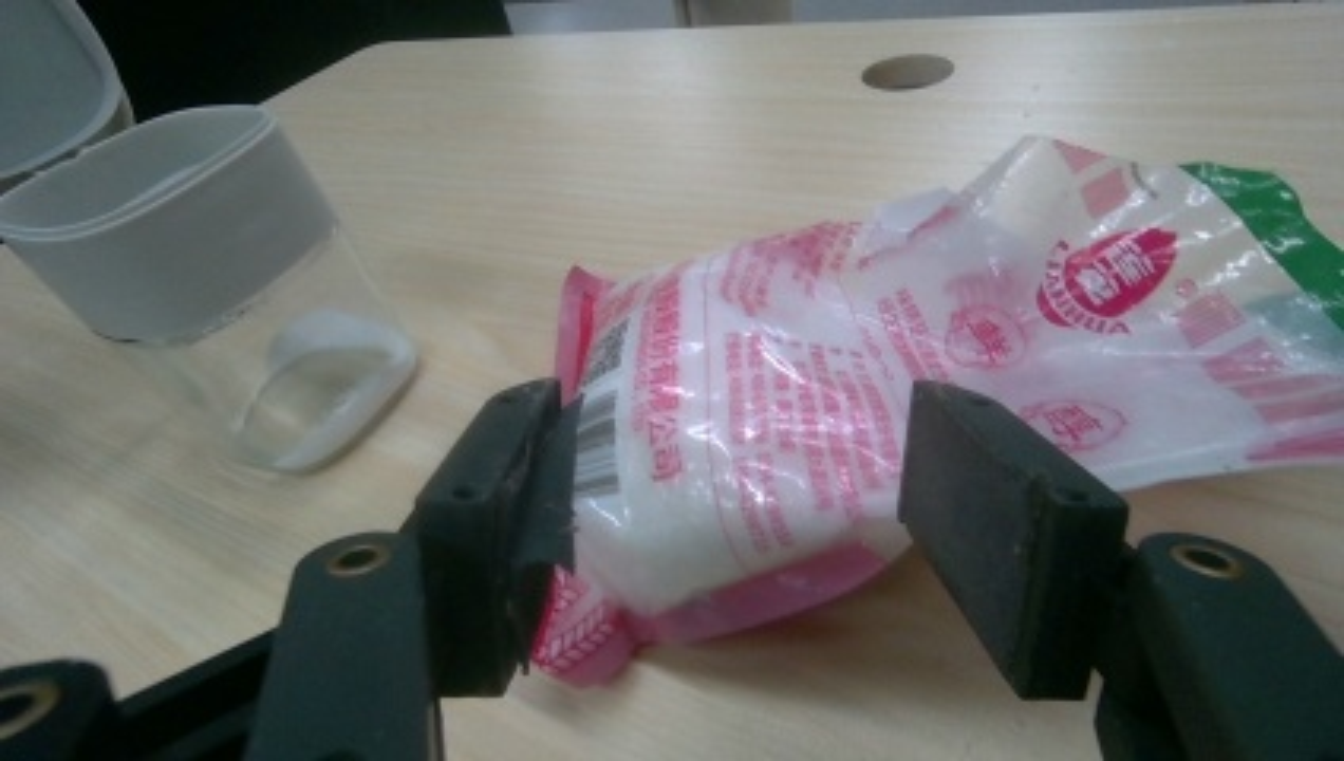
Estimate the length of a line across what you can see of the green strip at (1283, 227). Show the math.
Physical span ≈ 1.1 cm
Edge pixels: (1264, 246), (1301, 210)
Span in pixels = √((1301 − 1264)² + (246 − 210)²) = 52 px
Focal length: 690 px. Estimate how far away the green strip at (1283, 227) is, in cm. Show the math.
Distance = focal length × physical span / span in pixels = 690 × 1.1 / 52 = 14.6 cm
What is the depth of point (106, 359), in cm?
33.5
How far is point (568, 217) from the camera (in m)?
0.344
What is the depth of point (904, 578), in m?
0.178
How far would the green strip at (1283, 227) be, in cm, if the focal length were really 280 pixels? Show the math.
Distance = focal length × physical span / span in pixels = 280 × 1.1 / 52 = 5.9 cm
